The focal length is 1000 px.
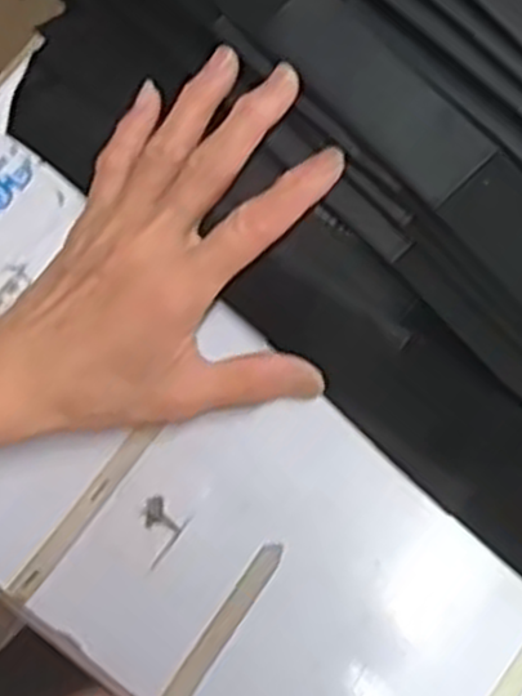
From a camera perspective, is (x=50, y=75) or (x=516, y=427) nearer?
(x=516, y=427)

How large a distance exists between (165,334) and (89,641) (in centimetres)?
12.4

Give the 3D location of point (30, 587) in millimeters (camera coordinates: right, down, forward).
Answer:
(-91, 94, 413)

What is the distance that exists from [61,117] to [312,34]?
13.1 centimetres

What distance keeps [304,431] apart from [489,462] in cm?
7.6

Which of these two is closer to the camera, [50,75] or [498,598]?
[498,598]

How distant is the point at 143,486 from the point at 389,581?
0.352 feet

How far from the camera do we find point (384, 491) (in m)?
0.413

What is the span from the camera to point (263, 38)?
39.6 cm

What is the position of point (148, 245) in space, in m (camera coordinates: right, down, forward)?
(-0.043, -0.040, 0.390)

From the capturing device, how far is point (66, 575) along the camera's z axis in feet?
1.356

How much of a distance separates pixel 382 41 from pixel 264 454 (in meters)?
0.176

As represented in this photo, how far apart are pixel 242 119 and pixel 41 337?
0.116 metres

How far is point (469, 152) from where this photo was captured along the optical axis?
0.391 m

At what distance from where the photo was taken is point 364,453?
16.36 inches

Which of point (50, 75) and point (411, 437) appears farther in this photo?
point (50, 75)

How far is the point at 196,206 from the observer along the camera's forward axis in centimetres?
39.2

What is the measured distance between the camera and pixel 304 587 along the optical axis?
1.348ft

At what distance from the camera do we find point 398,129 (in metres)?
0.390

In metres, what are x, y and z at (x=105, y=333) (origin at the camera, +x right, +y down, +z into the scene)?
(-0.060, -0.006, 0.390)

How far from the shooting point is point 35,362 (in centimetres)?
39.3
